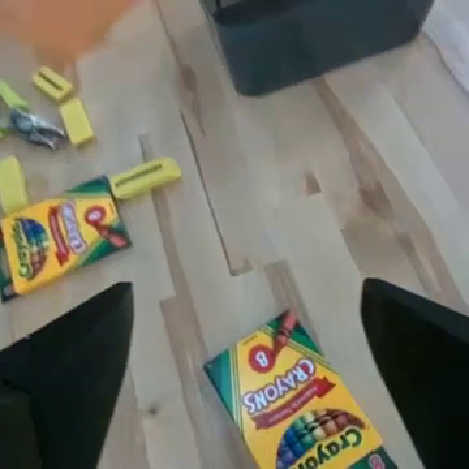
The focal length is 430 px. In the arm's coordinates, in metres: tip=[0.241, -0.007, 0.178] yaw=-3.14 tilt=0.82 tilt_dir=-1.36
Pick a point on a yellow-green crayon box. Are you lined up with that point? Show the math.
Yellow-green crayon box: pixel (306, 429)
Going straight down, the gripper lands at: (295, 380)
Offset right in the picture ≈ 0.005 m
Offset up in the picture ≈ -0.029 m
Picture right, in the arm's axes = (cos(yaw), sin(yaw)) = (cos(-3.14), sin(-3.14)) = (-1.000, -0.002)
Picture up, in the arm's axes = (-sin(yaw), cos(yaw)) = (0.002, -1.000)
Move = offset right × picture right + offset up × picture up = 0.005 × (-1.000, -0.002) + (-0.029) × (0.002, -1.000) = (-0.005, 0.029) m
Target = tip + move = (0.241, -0.007) + (-0.005, 0.029) = (0.236, 0.022) m
Length of the move = √((-0.005)² + 0.029²) = 0.029 m
Lined up (within 0.02 m)? 0.029 ≥ 0.02, so no
